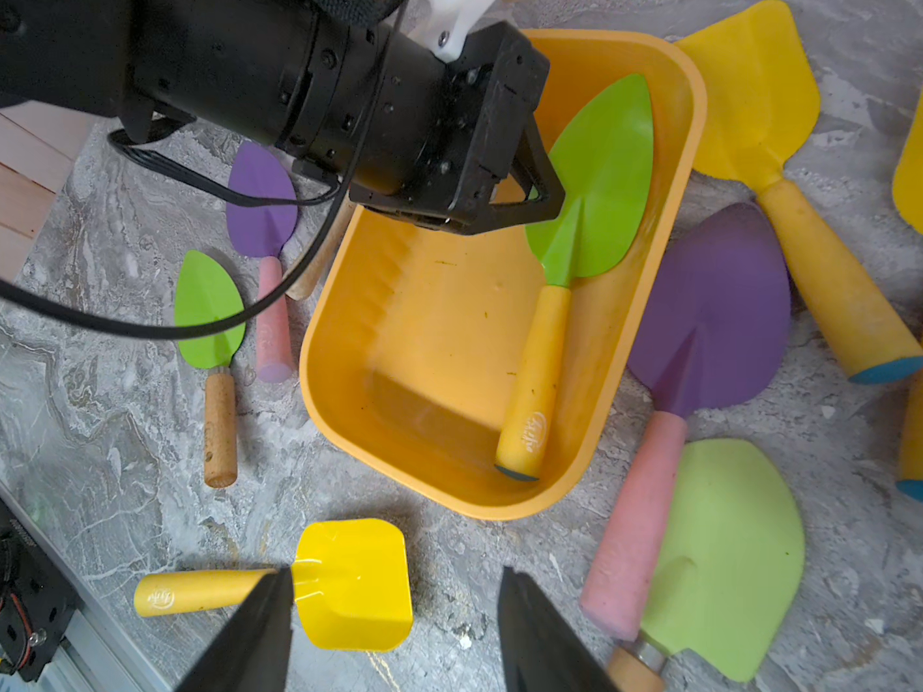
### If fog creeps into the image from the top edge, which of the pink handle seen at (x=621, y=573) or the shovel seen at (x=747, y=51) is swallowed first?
the shovel

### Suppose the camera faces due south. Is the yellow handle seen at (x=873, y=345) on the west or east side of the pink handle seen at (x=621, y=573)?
west

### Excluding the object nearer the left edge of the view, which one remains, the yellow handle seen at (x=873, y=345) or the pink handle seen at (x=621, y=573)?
the yellow handle

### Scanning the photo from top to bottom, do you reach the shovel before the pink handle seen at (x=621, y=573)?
yes

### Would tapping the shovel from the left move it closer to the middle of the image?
no

